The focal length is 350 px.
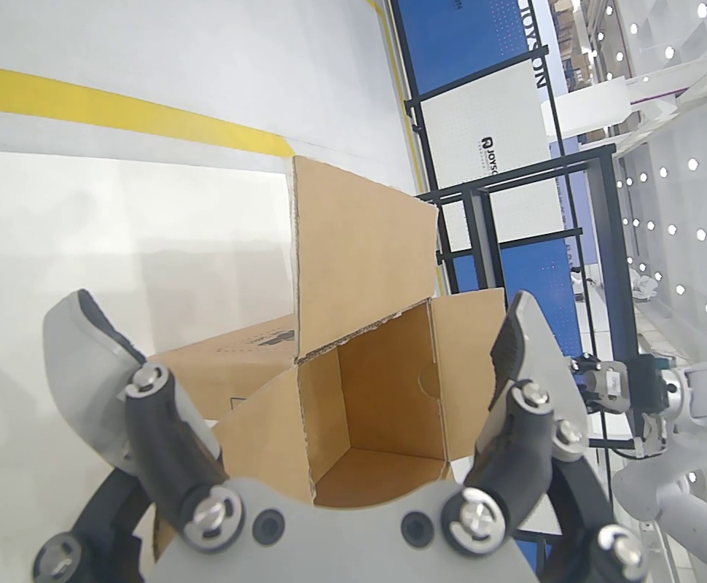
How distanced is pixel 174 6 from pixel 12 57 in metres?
0.60

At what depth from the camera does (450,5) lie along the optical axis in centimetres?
273.3

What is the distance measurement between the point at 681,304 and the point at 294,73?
18.758 feet

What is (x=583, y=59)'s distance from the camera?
4257mm

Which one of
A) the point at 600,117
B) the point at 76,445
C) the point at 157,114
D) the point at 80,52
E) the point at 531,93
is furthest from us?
the point at 600,117

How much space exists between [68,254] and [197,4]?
140.7cm

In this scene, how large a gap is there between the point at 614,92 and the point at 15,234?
4.77 metres

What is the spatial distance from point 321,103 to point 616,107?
135.91 inches

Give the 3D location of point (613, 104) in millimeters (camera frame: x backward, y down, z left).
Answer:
(-3458, -1927, -2689)

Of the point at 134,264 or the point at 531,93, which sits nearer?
the point at 134,264

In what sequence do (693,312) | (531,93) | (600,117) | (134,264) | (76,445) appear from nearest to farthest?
(76,445), (134,264), (531,93), (600,117), (693,312)

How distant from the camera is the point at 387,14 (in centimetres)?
295.4

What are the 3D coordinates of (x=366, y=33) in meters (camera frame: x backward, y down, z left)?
(-2.482, -1.910, -0.102)

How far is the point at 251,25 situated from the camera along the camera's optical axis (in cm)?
139.7

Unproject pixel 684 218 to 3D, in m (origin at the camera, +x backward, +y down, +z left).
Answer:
(-4.224, -0.916, -4.170)

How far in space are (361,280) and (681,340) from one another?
20.297 ft

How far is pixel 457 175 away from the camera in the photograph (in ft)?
9.62

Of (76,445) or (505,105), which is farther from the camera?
(505,105)

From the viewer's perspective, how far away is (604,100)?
3480mm

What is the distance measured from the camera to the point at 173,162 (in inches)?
40.33

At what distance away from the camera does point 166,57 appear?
3.411ft

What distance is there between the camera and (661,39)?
366.4 centimetres

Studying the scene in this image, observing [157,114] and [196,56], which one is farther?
[196,56]
